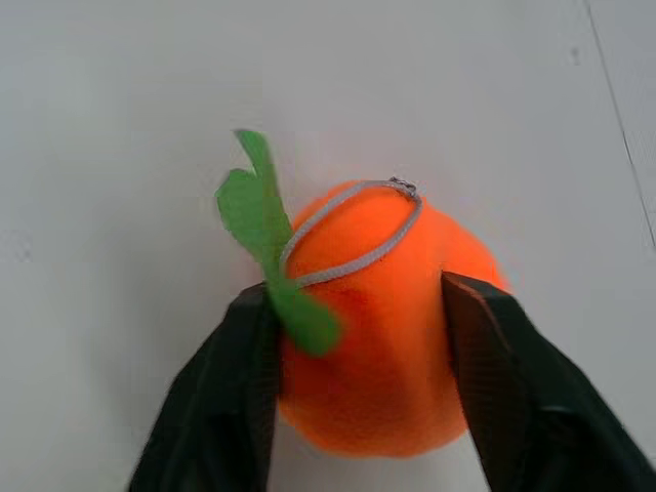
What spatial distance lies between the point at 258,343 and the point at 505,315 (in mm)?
43

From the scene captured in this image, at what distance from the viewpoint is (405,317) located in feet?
0.275

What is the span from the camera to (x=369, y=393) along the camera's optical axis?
0.274ft

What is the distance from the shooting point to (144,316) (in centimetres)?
10.3

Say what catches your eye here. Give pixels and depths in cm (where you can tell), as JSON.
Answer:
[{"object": "orange plush", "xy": [381, 328], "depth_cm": 8.2}, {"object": "table", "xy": [124, 123]}]

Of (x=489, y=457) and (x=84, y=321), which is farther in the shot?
(x=84, y=321)

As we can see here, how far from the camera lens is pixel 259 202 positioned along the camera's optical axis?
0.101 metres

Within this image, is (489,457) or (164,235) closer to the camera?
(489,457)

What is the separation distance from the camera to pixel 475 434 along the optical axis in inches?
2.94

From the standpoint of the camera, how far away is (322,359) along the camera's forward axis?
0.083m

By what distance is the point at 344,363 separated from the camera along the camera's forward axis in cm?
8.3

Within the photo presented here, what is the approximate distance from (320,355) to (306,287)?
14mm

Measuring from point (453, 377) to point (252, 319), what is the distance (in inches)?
1.87

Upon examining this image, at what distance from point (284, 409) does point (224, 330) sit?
0.095 ft

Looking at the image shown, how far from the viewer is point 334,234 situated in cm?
8.9

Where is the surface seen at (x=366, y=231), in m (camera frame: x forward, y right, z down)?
(0.089, 0.009, -0.003)

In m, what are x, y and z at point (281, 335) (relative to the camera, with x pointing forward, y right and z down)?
(0.084, -0.009, 0.019)
